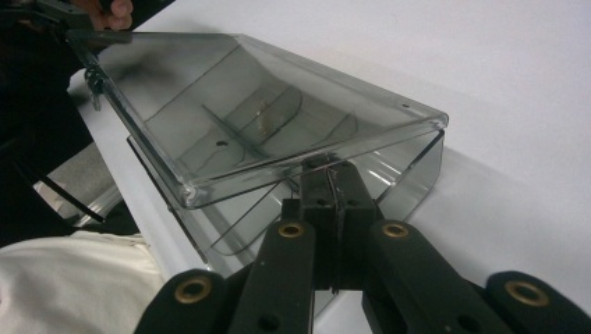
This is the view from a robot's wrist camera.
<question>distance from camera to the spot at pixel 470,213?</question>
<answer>0.156 meters or so.</answer>
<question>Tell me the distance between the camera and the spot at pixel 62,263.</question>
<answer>It's roughly 0.243 meters from the lens.</answer>
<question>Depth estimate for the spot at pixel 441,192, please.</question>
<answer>About 0.167 meters from the camera.</answer>
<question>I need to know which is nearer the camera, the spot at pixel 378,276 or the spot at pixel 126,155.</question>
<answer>Going with the spot at pixel 378,276.</answer>
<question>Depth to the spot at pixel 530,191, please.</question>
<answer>0.152 meters, roughly.</answer>
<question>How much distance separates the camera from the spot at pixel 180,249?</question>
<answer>Somewhere near 0.206 meters.</answer>
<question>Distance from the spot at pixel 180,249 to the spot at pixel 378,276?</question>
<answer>Around 0.171 meters.</answer>
